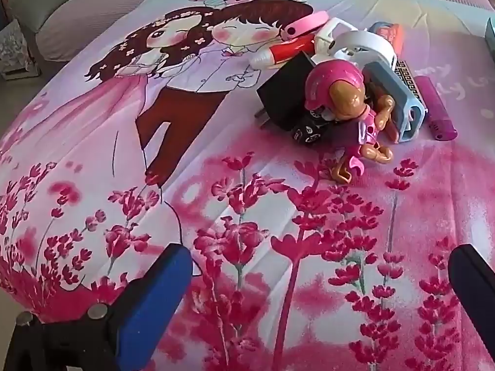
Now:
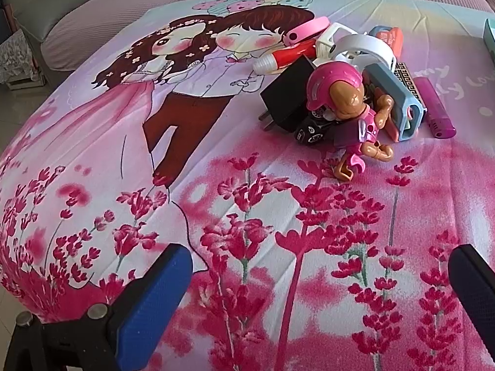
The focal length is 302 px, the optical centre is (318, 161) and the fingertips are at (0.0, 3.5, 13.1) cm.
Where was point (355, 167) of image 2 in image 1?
[354, 169]
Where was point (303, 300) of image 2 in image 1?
[299, 307]
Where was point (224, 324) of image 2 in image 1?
[218, 331]
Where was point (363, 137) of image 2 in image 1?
[362, 139]
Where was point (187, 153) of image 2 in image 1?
[181, 151]
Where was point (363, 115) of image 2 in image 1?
[363, 115]
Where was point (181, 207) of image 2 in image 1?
[174, 208]
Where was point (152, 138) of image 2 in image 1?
[145, 135]
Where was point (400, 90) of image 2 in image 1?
[401, 90]
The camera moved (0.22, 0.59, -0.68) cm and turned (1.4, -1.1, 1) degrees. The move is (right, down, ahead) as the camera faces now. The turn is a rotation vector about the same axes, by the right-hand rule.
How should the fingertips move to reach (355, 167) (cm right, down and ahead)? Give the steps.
Match in image 1: (354, 169)
Lens distortion: small
Corrected for the turn = (354, 169) rotated by (-1.4, 1.1, -1) degrees = (360, 176)
Disparity in y = 176 - 167 = 9 px, too small to triangulate
Depth: about 20.8 cm
Right of the camera = (x - centre x) * depth / focal length = (355 - 318) * 20.8 / 302 = 2.5 cm
Down from the camera = (y - centre y) * depth / focal length = (167 - 161) * 20.8 / 302 = 0.4 cm
Offset = (right, down, depth) - fingertips = (2.5, 0.4, 20.8) - (0.0, 3.5, 13.1) = (2.5, -3.1, 7.7) cm
Between the fingers? no
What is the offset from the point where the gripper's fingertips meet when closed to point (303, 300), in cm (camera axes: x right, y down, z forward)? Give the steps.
Match in image 1: (299, 307)
Lens distortion: too large to triangulate
Depth: about 15.0 cm
Right of the camera: about -0.8 cm
Down from the camera: about 7.5 cm
Offset = (right, down, depth) - fingertips = (-0.8, 7.5, 15.0) - (0.0, 3.5, 13.1) = (-0.8, 4.0, 1.9) cm
Between the fingers? no
